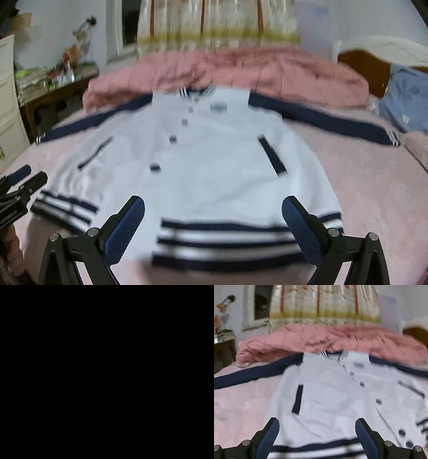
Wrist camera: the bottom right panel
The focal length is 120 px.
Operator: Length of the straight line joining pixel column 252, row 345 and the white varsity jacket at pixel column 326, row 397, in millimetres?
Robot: My estimate is 589 millimetres.
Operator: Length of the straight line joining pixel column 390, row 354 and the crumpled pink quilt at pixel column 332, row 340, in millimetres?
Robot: My estimate is 438 millimetres.
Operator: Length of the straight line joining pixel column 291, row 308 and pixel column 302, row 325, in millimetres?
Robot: My estimate is 371 millimetres.
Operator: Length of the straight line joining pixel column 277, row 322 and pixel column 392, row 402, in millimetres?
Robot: My estimate is 1320 millimetres.
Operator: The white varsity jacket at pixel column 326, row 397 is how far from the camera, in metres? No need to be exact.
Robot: Roughly 0.30 metres.
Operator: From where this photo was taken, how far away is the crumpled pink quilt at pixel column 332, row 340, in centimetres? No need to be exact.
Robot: It's about 84 centimetres away.
